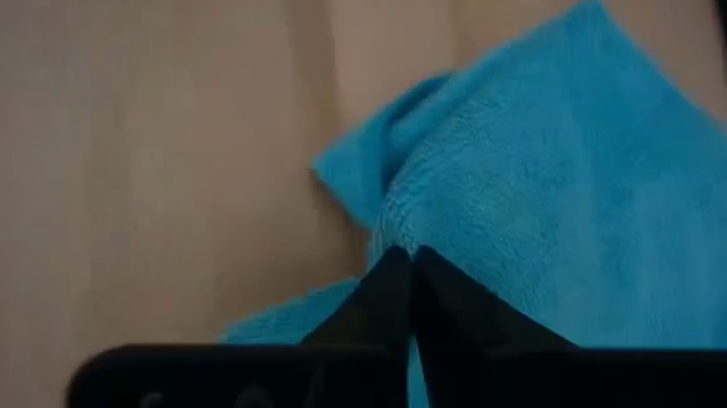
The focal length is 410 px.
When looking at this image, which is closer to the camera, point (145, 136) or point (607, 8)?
point (145, 136)

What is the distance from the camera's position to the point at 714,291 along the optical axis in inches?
5.96

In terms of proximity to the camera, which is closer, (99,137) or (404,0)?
(99,137)

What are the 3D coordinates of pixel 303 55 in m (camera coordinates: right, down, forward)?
(-0.019, -0.048, 0.132)

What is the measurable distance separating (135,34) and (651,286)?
7.38 inches

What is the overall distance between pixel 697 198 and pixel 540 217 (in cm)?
7.7

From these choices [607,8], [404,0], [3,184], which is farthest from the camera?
[607,8]

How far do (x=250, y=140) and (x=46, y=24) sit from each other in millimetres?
61

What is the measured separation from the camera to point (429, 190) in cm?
11.7

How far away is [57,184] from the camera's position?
0.109 m

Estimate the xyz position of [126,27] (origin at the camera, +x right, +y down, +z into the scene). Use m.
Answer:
(-0.068, -0.051, 0.119)

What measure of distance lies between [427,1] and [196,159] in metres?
0.098

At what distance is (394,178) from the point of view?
0.396ft

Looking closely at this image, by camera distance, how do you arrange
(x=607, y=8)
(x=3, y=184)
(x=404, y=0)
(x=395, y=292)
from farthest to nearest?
(x=607, y=8) → (x=404, y=0) → (x=3, y=184) → (x=395, y=292)

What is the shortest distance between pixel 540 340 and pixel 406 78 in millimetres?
104

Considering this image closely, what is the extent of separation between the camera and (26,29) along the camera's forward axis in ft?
0.368

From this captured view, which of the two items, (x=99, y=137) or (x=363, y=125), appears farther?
(x=363, y=125)

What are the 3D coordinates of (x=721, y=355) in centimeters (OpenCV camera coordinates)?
(3.1, 1.3, 3.4)

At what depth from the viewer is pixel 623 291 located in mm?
139

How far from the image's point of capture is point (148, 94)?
0.388ft

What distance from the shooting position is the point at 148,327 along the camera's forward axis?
111 mm

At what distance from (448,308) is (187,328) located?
0.077 m

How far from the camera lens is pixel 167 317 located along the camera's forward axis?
11.2 cm
